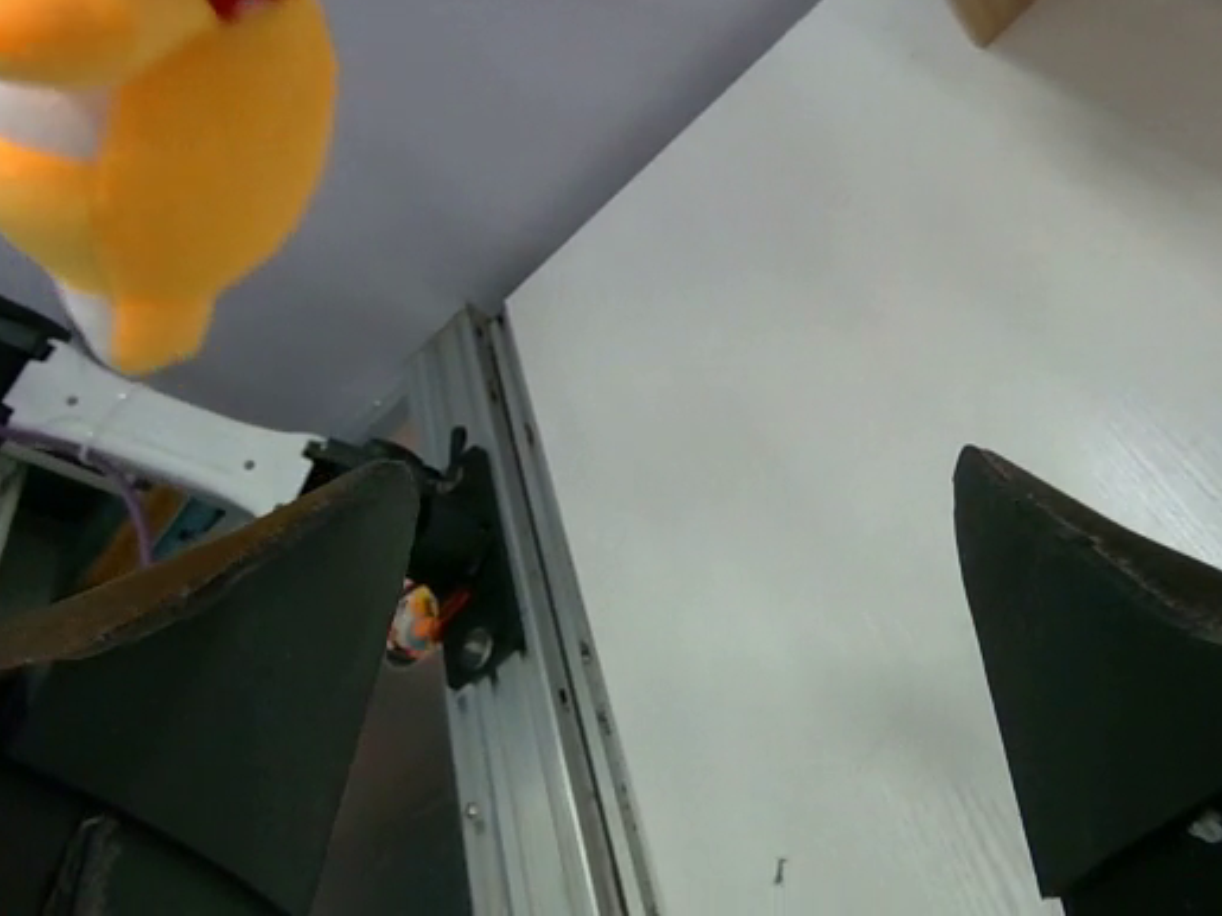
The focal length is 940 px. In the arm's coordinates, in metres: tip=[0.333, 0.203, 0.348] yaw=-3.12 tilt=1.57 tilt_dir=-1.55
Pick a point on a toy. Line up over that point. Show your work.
Toy: pixel (143, 86)
Going straight down, the gripper lands at: (1184, 848)
Gap right in the picture ≈ -0.088 m
Gap up in the picture ≈ 0.090 m
Picture right, in the arm's axes = (cos(yaw), sin(yaw)) = (cos(-3.12), sin(-3.12)) = (-1.000, -0.022)
Picture up, in the arm's axes = (-sin(yaw), cos(yaw)) = (0.022, -1.000)
Move = gap right · picture right + gap up · picture up = -0.088 · (-1.000, -0.022) + 0.090 · (0.022, -1.000) = (0.090, -0.088) m
Goal = tip + move = (0.333, 0.203) + (0.090, -0.088) = (0.423, 0.115) m
Distance to move = √(0.090² + (-0.088)²) = 0.126 m
Lined up before moving (within 0.02 m)? 0.126 ≥ 0.02, so no
